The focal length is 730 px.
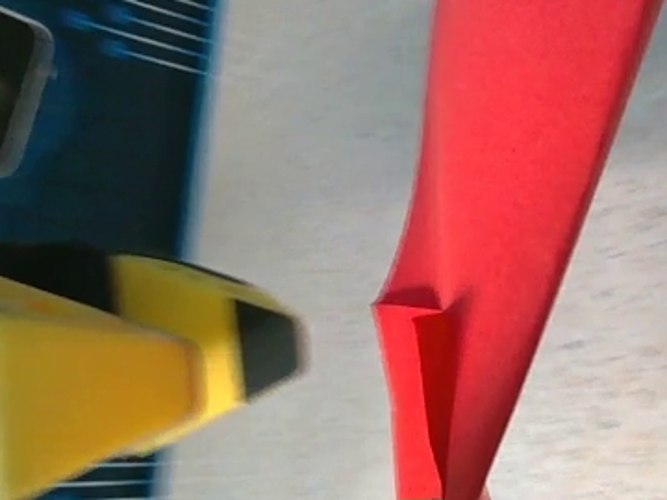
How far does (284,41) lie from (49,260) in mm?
452

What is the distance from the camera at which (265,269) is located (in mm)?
601

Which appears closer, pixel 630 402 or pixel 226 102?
pixel 630 402

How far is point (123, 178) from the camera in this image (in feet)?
2.590

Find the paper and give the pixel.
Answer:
[554, 80]

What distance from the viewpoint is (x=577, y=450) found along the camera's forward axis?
29.3 cm

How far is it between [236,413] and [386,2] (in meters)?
0.347

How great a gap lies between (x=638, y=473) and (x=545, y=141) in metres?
0.230

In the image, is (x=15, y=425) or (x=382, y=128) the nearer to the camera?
(x=15, y=425)

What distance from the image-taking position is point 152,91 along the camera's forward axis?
80.6 centimetres

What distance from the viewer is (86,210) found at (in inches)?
30.45

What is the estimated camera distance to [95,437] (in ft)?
0.443

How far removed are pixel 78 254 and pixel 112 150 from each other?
596mm

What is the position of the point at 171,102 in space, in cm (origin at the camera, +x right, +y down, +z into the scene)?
(-17.1, -15.7, 81.4)

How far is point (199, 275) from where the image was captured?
21.7 cm

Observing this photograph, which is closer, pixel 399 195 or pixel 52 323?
pixel 52 323

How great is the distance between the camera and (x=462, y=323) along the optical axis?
0.281 feet

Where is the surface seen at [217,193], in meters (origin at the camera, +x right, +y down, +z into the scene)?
(-0.109, -0.054, 0.724)
